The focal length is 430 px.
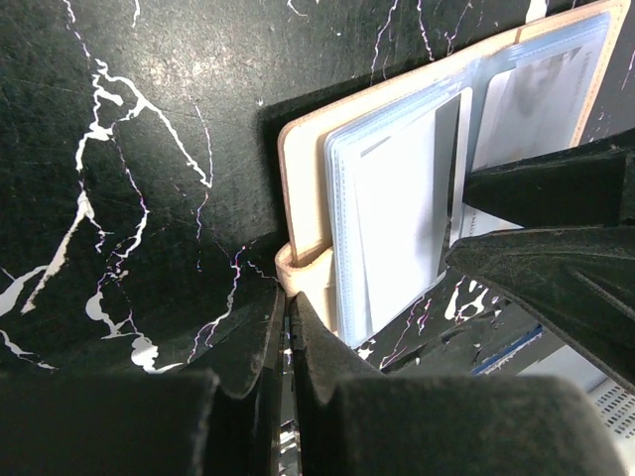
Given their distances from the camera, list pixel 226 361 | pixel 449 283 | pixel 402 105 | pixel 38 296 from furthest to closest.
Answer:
pixel 449 283, pixel 402 105, pixel 38 296, pixel 226 361

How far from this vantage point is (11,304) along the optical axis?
0.336 feet

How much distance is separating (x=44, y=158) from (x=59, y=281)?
3.4 centimetres

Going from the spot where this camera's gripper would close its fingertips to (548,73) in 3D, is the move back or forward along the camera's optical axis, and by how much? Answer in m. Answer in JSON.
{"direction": "forward", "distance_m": 0.020}

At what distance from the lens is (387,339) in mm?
225

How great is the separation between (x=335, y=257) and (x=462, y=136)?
0.064 meters

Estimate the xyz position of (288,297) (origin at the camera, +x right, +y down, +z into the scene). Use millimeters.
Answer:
(-9, 19, 134)

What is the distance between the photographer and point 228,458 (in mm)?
44

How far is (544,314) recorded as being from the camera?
15.1cm

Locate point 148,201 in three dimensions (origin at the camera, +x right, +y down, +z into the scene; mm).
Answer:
(-44, -9, 110)

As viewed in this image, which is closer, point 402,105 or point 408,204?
point 402,105

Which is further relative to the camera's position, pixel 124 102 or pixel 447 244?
pixel 447 244

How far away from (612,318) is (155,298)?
0.487 ft

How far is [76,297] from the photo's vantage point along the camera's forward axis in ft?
0.367

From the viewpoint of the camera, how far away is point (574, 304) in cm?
14.8

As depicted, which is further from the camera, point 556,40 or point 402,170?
point 556,40

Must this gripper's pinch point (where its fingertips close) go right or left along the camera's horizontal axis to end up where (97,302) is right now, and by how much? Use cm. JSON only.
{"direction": "left", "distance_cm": 5.0}

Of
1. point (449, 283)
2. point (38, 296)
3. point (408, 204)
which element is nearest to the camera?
point (38, 296)

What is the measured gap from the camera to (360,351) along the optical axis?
0.215 meters

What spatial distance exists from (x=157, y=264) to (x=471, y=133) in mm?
117

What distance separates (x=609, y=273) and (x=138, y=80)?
0.142 metres

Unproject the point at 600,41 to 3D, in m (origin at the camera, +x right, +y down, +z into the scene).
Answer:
(0.114, -0.079, 0.179)

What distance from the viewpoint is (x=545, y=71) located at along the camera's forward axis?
0.546ft

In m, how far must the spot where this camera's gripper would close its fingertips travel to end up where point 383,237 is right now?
0.039

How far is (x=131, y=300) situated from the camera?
0.402 feet

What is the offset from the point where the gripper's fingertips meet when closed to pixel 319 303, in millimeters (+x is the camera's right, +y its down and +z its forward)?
(12, 4, 2)

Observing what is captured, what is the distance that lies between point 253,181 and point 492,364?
0.961 feet
